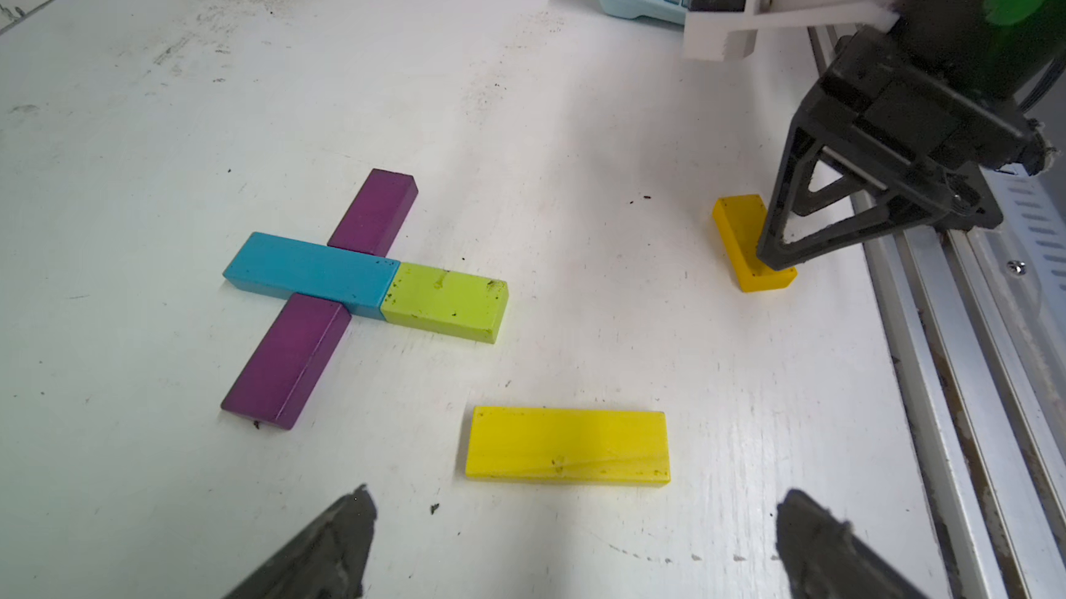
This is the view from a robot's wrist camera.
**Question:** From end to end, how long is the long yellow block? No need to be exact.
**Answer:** roughly 9 cm

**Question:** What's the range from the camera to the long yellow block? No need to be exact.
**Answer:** roughly 19 cm

